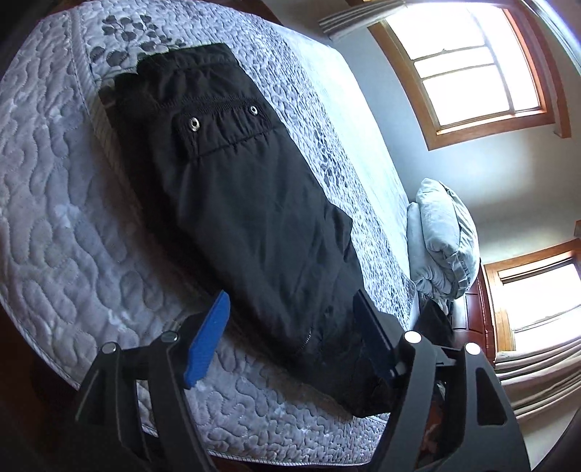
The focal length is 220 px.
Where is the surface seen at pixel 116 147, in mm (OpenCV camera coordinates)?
(-136, -71, 120)

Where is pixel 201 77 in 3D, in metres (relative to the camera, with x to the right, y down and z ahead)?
(-0.082, -0.147, 0.150)

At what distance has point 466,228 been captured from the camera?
1086 mm

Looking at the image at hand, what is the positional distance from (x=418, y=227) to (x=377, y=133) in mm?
635

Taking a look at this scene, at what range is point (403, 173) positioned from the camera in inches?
77.04

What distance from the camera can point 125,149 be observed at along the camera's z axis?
0.124m

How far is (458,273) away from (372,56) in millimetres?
1797

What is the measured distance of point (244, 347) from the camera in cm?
19.6

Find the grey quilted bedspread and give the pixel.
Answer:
(55, 203)

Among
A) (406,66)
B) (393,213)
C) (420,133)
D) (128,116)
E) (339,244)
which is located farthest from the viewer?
(420,133)

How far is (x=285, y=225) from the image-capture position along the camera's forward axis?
0.739 feet

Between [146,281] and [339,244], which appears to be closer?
[146,281]

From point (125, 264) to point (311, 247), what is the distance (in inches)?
7.54

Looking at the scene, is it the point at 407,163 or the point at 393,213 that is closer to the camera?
the point at 393,213

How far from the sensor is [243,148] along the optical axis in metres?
0.187

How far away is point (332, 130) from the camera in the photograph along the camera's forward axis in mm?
531

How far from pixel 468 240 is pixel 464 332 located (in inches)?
29.40

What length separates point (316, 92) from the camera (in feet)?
1.681
